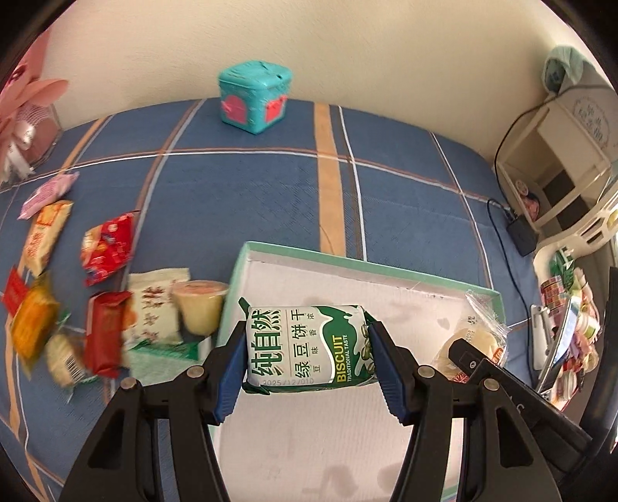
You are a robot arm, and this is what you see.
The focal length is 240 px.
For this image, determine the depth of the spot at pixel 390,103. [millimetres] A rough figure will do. 358
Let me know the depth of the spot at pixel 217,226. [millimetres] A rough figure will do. 213
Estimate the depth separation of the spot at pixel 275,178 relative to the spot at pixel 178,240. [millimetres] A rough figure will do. 46
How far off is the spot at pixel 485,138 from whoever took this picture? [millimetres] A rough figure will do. 389
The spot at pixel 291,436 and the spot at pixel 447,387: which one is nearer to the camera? spot at pixel 447,387
